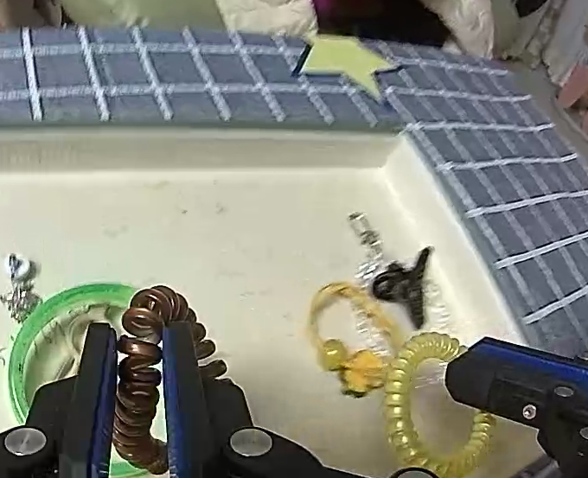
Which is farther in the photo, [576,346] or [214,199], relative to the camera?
[576,346]

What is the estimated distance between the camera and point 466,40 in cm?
77.9

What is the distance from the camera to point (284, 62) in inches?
15.58

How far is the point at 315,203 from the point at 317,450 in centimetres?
14.3

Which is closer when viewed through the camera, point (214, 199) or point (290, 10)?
point (214, 199)

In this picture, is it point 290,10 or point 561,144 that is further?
point 290,10

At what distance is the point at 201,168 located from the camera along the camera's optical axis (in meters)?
0.285

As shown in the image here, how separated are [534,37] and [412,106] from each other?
229.7 centimetres

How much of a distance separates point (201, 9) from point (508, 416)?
0.529 metres

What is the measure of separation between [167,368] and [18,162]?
0.183 metres

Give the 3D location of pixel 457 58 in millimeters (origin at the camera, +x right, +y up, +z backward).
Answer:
(188, 187, -542)

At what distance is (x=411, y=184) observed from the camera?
0.332m

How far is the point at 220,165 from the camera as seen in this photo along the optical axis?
0.289 meters

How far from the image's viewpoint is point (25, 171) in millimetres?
237

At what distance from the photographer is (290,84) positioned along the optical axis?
1.245 feet

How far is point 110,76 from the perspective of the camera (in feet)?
1.027

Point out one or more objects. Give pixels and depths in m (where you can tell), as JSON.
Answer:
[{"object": "yellow spiral hair tie", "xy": [428, 415]}, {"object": "brown spiral hair tie", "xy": [146, 371]}, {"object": "cream tray", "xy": [161, 162], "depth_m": 0.270}, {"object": "green bangle", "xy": [43, 321]}]

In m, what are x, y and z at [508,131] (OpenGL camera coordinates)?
(0.211, 0.095, -0.479)
